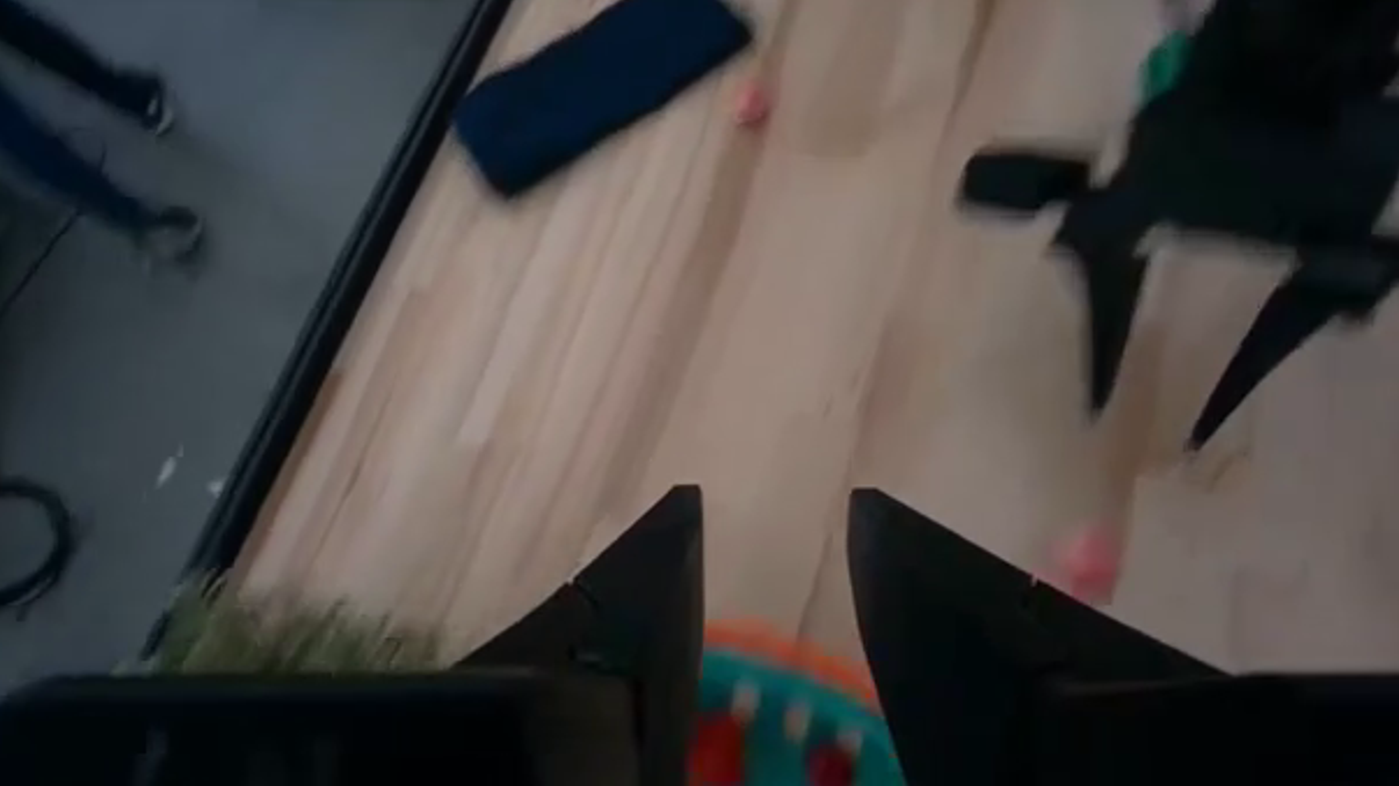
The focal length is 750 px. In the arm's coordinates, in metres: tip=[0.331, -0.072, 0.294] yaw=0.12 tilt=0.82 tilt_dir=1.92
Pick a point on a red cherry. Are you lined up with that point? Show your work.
Red cherry: pixel (715, 752)
Where the gripper would land, going straight down: (878, 692)
Gap right in the image ~ -0.077 m
Gap up in the image ~ -0.027 m
Image right, in the arm's axes = (cos(yaw), sin(yaw)) = (cos(0.12), sin(0.12)) = (0.993, 0.120)
Image up, in the arm's axes = (-sin(yaw), cos(yaw)) = (-0.120, 0.993)
Move = gap right * image right + gap up * image up = -0.077 * (0.993, 0.120) + (-0.027) * (-0.120, 0.993) = (-0.073, -0.036) m
New position = tip + move = (0.331, -0.072) + (-0.073, -0.036) = (0.258, -0.108) m
Length of the move = sqrt((-0.073)**2 + (-0.036)**2) = 0.081 m
Lined up (within 0.02 m)? 0.081 >= 0.02, so no
